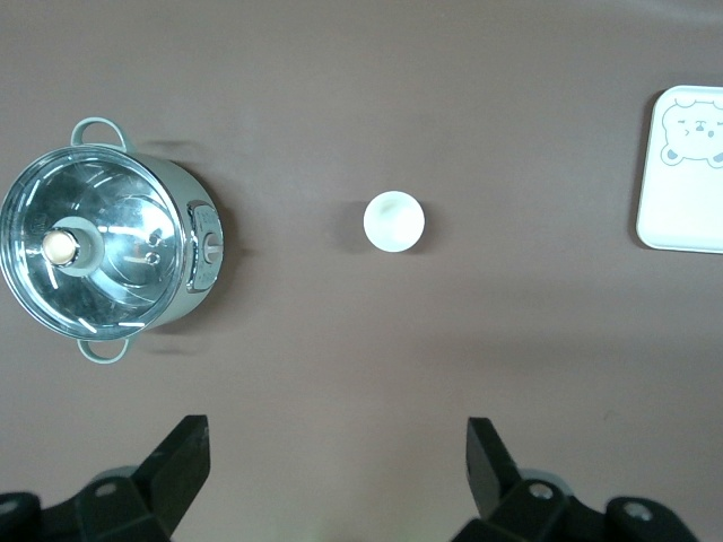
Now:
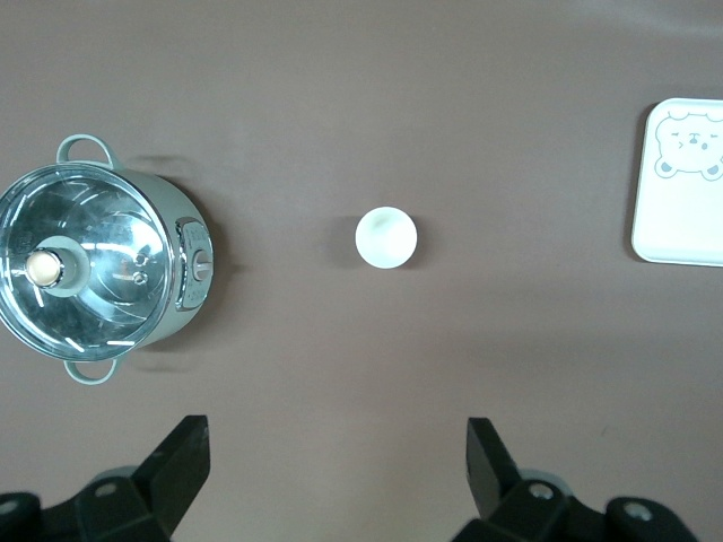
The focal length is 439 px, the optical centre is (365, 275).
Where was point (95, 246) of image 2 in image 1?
[107, 229]
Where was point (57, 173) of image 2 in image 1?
[71, 155]
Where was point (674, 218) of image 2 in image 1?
[680, 205]
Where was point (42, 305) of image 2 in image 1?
[56, 285]
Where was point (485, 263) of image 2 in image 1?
[490, 249]
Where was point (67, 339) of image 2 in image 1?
[80, 319]
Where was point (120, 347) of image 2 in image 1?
[131, 327]
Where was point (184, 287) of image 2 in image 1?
[195, 269]
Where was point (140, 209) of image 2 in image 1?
[152, 192]
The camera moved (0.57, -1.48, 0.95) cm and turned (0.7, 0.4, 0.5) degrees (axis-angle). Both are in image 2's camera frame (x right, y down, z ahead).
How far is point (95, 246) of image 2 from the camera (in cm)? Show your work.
Same point in image 1: (107, 229)
Lens distortion: small
Corrected for the turn = (107, 229) rotated by (-0.7, -0.4, -0.5) degrees = (103, 237)
Disparity in y = 237 - 246 = -9 px, too small to triangulate
Depth by eye ≈ 57.0 cm
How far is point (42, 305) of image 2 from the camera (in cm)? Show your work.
Same point in image 1: (56, 285)
Lens distortion: small
Corrected for the turn = (56, 285) rotated by (-0.7, -0.4, -0.5) degrees = (51, 293)
Disparity in y = 293 - 305 = -12 px
Pixels from centre = 293 - 275 = 18 px
Depth = (focal length · move down - pixels from centre · move ahead) / disparity = (439 · (-1.48) - 18 · 0.95) / (-12) = (-649.72 - 17.1) / (-12) = -666.82 / (-12) = 55.6 cm
